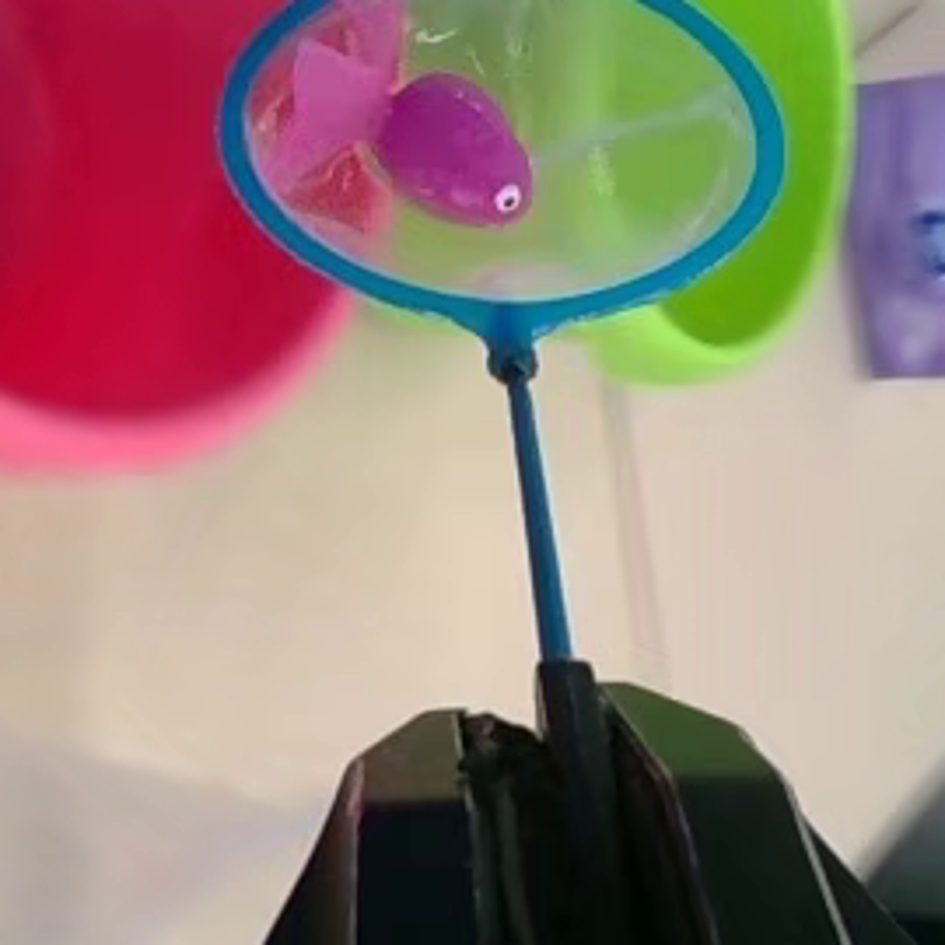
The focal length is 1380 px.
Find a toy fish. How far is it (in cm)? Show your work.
Location: (435, 134)
Endpoints: (292, 89), (509, 125)
Apparent size = sqrt((509 - 292)^2 + (125 - 89)^2) = 220 px
Actual size: about 3.1 cm
Depth = focal length * actual size / apparent size = 1380 * 3.1 / 220 = 19.4 cm
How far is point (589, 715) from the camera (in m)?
0.09
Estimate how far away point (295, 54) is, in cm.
19.0
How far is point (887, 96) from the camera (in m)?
0.48
